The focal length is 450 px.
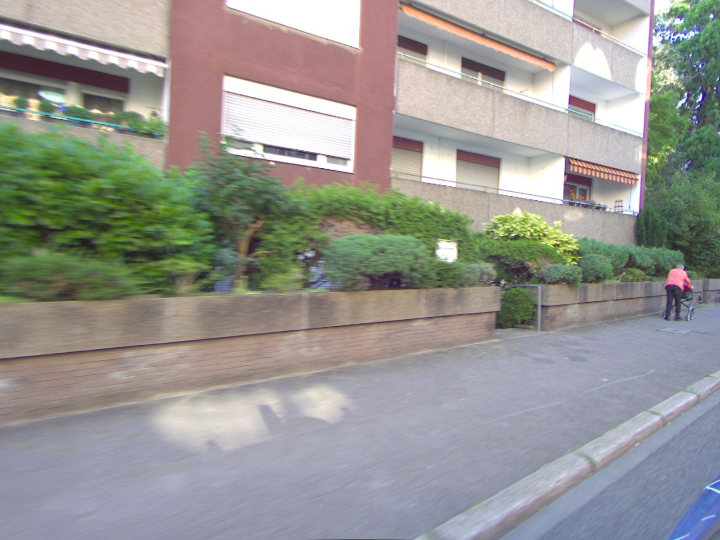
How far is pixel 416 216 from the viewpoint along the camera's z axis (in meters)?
6.81

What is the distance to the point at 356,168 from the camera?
403 inches

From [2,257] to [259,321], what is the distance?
2.26 metres

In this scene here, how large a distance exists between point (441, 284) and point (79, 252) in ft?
15.7

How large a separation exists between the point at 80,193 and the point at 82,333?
1.23 metres

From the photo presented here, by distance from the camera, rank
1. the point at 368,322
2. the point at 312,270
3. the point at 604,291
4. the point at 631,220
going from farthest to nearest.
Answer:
1. the point at 631,220
2. the point at 604,291
3. the point at 312,270
4. the point at 368,322

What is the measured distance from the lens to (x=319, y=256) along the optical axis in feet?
19.6

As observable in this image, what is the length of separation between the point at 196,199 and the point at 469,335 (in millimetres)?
4594

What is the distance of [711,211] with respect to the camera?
53.6 feet

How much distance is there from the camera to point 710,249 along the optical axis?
16.9 meters

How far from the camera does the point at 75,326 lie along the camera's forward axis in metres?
3.72

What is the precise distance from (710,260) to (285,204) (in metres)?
18.6

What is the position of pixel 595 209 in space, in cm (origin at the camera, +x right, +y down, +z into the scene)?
(776, -192, 1468)

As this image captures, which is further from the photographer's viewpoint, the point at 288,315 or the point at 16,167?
the point at 288,315

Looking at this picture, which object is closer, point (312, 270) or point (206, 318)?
point (206, 318)

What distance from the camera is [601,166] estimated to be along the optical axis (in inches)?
582

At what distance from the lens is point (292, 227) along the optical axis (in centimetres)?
564

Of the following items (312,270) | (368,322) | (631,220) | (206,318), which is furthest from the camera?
(631,220)

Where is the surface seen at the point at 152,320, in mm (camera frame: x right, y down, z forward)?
(-1894, 440, 4088)

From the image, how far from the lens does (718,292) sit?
1741 centimetres

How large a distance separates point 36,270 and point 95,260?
0.82m

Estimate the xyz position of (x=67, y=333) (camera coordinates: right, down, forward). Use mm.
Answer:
(-2409, 503, 3688)
